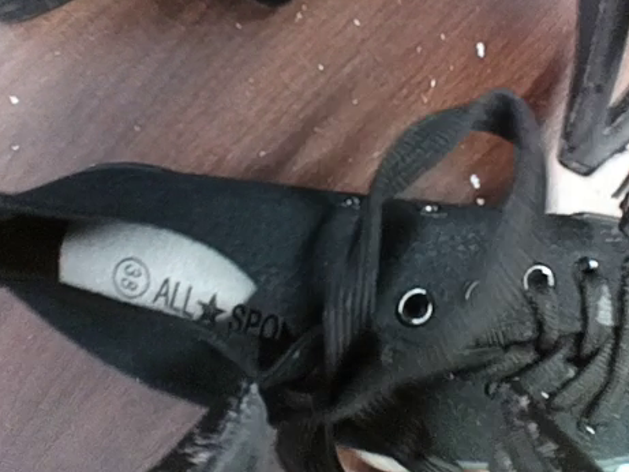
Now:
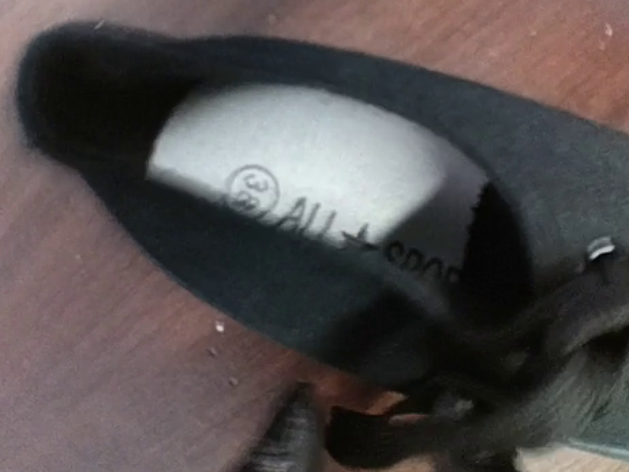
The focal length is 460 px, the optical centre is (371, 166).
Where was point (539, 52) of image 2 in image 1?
[361, 118]
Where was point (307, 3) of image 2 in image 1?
[162, 111]
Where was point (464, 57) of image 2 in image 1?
[292, 137]
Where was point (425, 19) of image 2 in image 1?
[256, 109]
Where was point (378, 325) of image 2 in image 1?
[206, 377]
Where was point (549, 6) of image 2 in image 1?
[369, 71]
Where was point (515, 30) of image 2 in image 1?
[336, 102]
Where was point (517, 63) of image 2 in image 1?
[340, 133]
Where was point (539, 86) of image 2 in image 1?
[362, 150]
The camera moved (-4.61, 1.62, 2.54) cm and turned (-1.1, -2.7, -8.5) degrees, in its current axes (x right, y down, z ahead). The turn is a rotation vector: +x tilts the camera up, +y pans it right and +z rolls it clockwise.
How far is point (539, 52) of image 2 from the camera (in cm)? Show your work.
Same point in image 1: (361, 118)
Lens distortion: too large to triangulate
Estimated depth ~ 13.5 cm
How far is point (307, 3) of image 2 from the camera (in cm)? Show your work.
Same point in image 1: (162, 111)
Lens distortion: too large to triangulate
Estimated depth ~ 13.5 cm
